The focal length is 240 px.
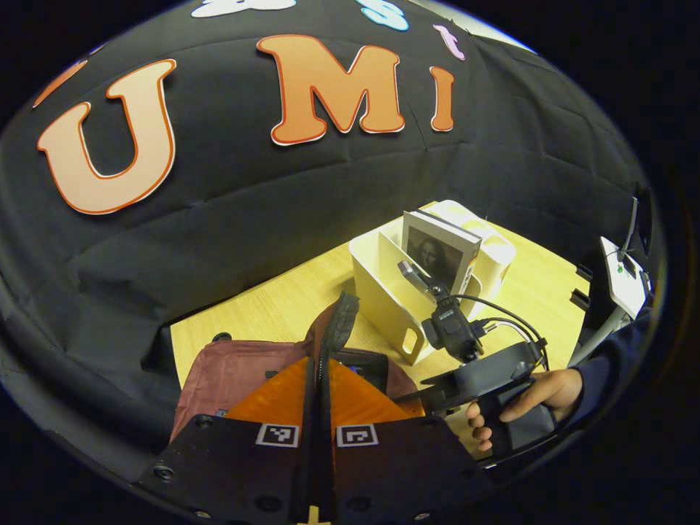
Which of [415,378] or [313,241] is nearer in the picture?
[415,378]

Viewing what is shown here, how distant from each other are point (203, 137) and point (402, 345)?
57.8 centimetres

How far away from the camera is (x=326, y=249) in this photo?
69.9 centimetres

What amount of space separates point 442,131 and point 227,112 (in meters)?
0.706

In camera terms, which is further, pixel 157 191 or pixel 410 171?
pixel 410 171

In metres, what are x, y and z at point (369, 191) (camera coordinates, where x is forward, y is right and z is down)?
(0.636, 0.060, -0.229)

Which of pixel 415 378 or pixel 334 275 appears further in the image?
pixel 334 275

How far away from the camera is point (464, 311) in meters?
0.479

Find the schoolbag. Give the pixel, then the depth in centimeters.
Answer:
[232,372], 33.0 centimeters

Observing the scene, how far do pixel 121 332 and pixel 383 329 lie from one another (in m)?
0.644

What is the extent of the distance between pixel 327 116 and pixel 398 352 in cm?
58.2

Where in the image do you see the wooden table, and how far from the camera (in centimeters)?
[277,306], 57.7 centimeters

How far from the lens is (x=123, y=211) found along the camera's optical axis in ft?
0.861

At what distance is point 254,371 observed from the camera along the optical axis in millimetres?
337

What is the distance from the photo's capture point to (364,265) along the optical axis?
0.438 metres

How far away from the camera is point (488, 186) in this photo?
1126 millimetres

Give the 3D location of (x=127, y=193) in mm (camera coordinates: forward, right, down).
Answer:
(249, -376, -145)

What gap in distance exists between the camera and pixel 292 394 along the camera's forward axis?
0.304 ft

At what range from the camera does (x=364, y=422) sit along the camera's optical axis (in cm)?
7.2
